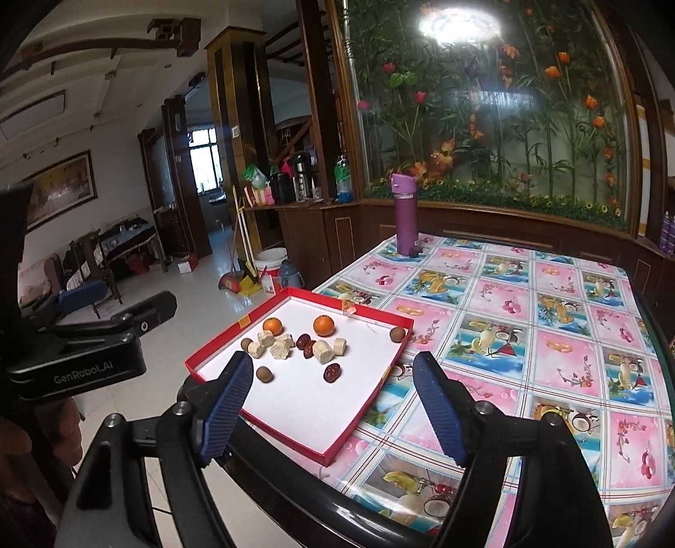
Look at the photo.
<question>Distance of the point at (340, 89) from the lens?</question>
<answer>Around 137.3 centimeters.</answer>
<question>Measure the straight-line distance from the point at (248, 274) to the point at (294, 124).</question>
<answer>Around 452.0 centimeters.</answer>
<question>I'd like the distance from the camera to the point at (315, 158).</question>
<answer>Around 189.5 centimeters.</answer>
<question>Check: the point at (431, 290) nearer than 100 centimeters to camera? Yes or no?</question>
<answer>Yes.</answer>
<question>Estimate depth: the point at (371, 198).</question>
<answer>Around 164.1 centimeters.</answer>
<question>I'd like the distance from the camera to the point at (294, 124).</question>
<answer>Around 531.2 centimeters.</answer>
